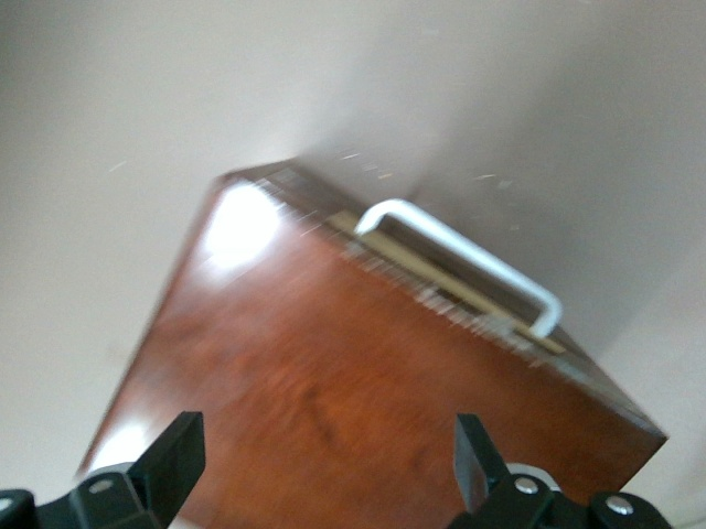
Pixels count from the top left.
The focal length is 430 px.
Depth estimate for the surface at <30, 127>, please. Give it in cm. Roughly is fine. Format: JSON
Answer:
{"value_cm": 45}
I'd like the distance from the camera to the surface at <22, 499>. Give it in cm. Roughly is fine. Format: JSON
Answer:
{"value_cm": 10}
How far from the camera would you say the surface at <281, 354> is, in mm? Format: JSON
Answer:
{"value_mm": 282}
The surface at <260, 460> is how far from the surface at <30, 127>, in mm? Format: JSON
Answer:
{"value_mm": 426}
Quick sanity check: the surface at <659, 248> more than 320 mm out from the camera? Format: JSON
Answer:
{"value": true}
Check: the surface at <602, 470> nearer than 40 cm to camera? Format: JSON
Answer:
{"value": true}
